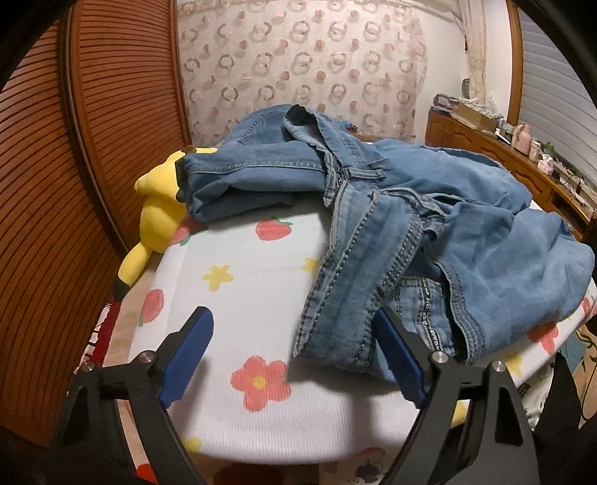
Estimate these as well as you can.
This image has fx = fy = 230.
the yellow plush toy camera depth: 45.7 cm
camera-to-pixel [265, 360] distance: 13.1 cm
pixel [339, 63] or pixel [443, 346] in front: pixel [443, 346]
